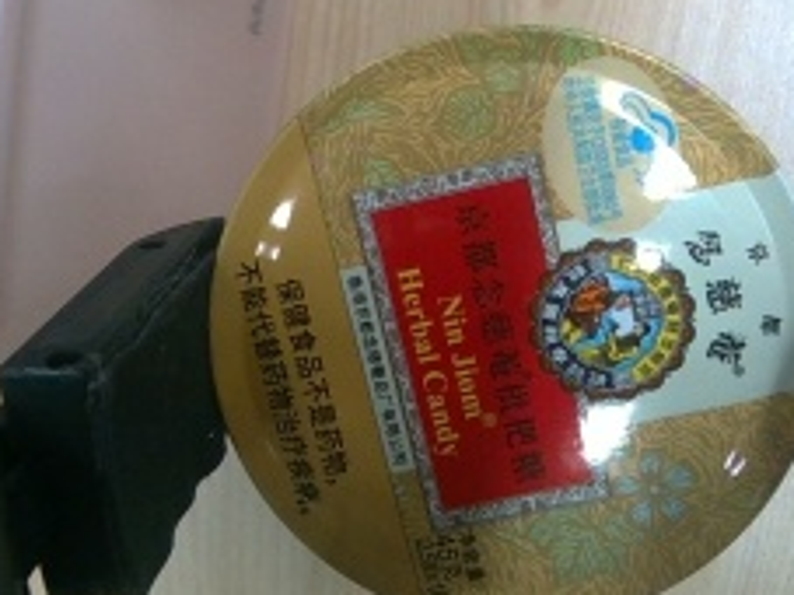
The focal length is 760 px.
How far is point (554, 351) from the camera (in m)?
0.08
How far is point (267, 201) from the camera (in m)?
0.08
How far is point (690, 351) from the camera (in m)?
0.09
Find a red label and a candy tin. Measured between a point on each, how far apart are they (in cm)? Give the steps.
Red label: at (463, 236), depth ≈ 8.3 cm
Candy tin: at (519, 295), depth ≈ 8.3 cm
Gap in the image plane ≈ 0.9 cm
Depth gap = 8.3 - 8.3 = 0.0 cm
Total distance = √(gap in the image plane² + depth gap²) = √(0.9² + 0.0²) = 0.9 cm
